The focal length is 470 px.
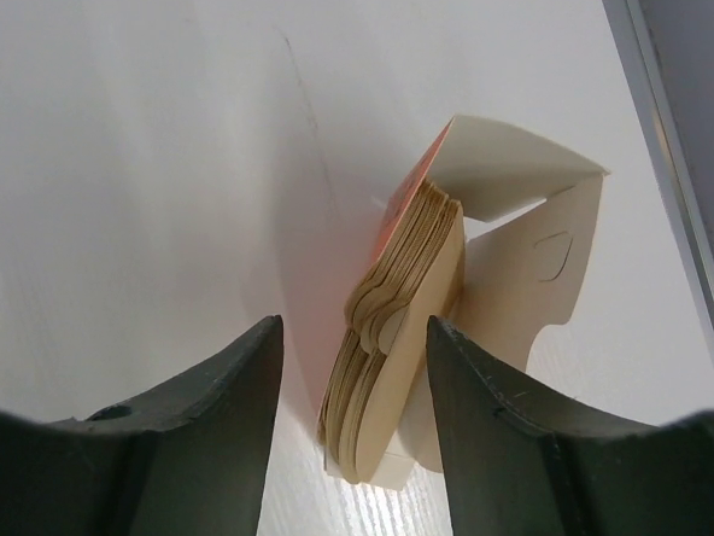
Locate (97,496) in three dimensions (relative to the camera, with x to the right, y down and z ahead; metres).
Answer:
(-0.028, 0.024, 0.049)

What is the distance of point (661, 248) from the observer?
0.31 meters

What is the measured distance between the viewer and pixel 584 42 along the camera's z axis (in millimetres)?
314

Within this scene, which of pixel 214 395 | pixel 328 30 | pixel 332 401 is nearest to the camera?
pixel 214 395

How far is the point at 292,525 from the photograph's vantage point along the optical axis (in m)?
0.23

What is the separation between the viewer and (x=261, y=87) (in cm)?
25.4

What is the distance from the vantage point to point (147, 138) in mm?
236

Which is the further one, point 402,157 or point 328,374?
point 402,157

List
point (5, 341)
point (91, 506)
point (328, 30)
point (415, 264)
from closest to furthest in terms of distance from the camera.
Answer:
point (91, 506) → point (415, 264) → point (5, 341) → point (328, 30)

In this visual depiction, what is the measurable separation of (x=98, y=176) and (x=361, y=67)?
5.97 inches

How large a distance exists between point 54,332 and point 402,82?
0.733 feet

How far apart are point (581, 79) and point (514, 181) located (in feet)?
0.60

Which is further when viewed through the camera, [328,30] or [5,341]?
[328,30]

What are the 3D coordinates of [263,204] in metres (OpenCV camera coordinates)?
(-0.049, -0.033, 0.247)

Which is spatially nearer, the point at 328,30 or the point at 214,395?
the point at 214,395

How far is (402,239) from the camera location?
15.5 cm

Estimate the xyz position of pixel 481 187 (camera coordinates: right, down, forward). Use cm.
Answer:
(4.9, -3.2, 18.7)

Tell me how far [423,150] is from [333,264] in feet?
0.28

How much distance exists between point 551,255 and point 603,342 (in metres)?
0.15

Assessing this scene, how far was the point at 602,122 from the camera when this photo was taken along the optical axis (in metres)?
0.31

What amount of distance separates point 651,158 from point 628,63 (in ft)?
0.24

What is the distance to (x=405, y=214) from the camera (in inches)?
6.10

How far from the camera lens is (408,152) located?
10.65 inches
